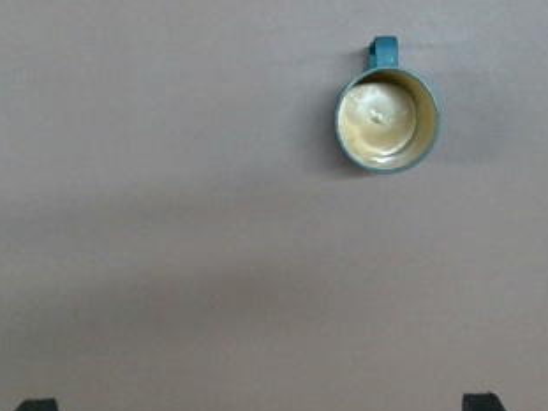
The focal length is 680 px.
gripper aperture needed for the cup at (386,117)? Round it. Tell me briefly.
9cm
what is distance between the handle at (383,48) and the cup at (386,117)
Round it. Tell me briefly.
Roughly 6cm.
